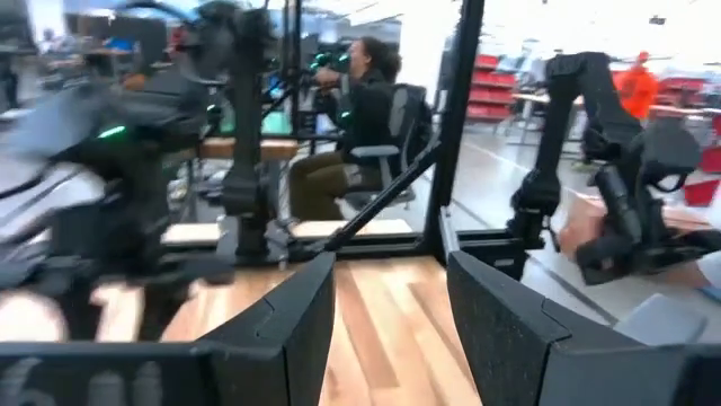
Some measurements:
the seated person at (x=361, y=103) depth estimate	1851 mm.
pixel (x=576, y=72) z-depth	643 mm.
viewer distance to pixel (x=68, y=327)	297 mm.
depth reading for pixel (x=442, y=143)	678 mm.
